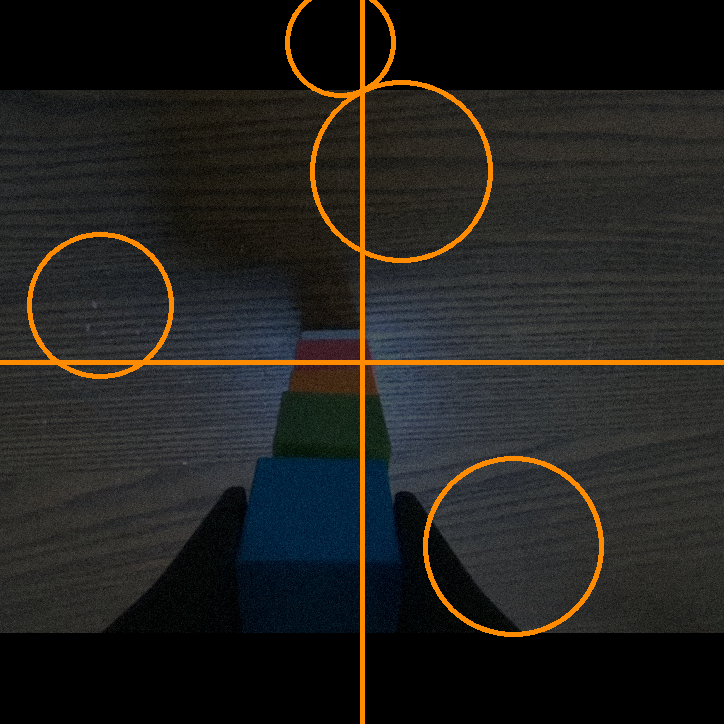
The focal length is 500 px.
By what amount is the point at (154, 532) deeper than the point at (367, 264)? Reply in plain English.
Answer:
By about 0.035 metres.
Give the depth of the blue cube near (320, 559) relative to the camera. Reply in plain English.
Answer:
0.073 metres from the camera.
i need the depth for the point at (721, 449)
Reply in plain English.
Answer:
Approximately 0.244 metres.
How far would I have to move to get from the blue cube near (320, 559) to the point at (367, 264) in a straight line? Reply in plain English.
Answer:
Approximately 0.142 metres.
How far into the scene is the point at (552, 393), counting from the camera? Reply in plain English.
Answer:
It's 0.225 metres away.
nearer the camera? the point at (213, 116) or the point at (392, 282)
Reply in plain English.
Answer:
That's the point at (213, 116).
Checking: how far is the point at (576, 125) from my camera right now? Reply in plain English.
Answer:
I'd say 0.188 metres.
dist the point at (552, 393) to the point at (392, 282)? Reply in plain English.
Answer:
Just about 0.088 metres.
